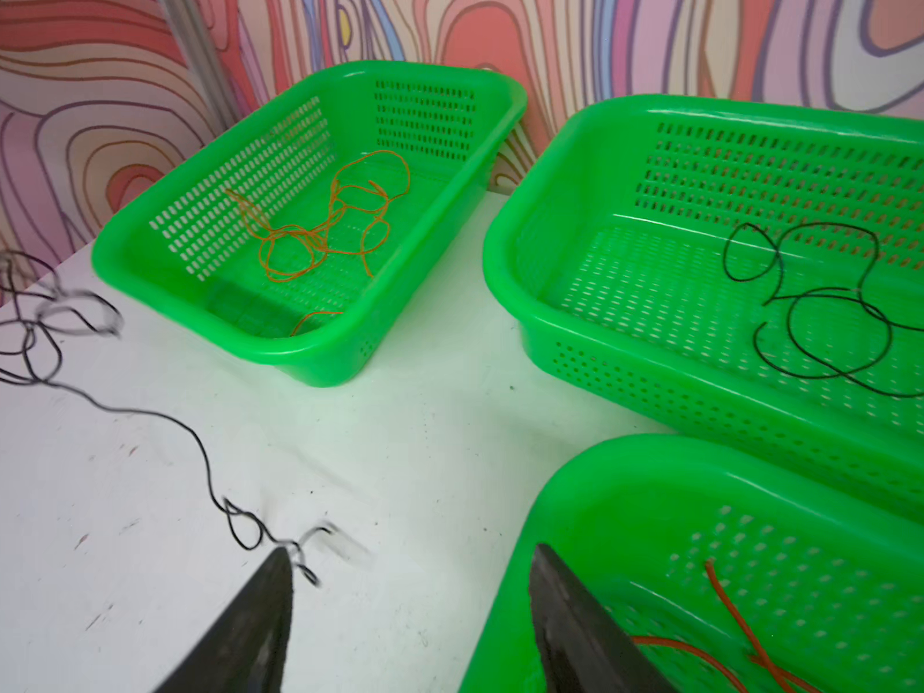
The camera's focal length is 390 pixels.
By how much, and which way, is the green perforated plastic basket at column 855, row 590 off to the side of the gripper? (Unit: inches) Answer in JSON. Positive means right.
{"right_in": 6.9}

In the wrist-mounted camera's frame, is an up or a down shift needed to point at the green perforated plastic basket at column 855, row 590? Answer in JSON.
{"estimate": "down"}

